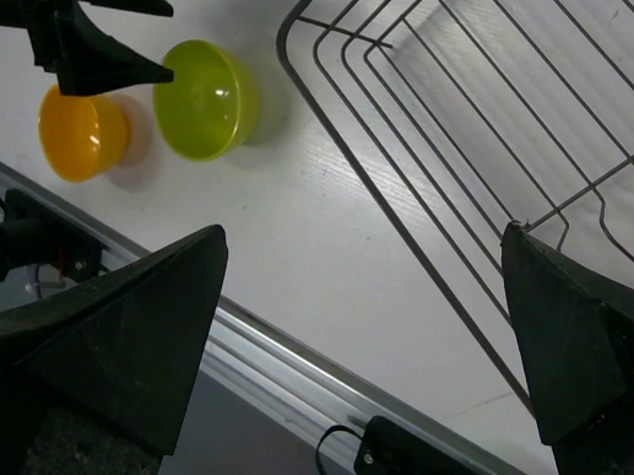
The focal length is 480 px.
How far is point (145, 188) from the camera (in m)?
0.570
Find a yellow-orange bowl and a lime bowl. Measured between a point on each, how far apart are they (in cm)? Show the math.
Yellow-orange bowl: pixel (81, 131), depth ≈ 57.0 cm
Lime bowl: pixel (204, 96), depth ≈ 48.2 cm
Offset across the image ≈ 18.2 cm
Depth offset = 57.0 - 48.2 = 8.8 cm
Straight-line distance = sqrt(offset across the image^2 + depth offset^2) = sqrt(18.2^2 + 8.8^2) = 20.2 cm
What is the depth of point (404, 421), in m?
0.452
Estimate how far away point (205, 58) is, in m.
0.457
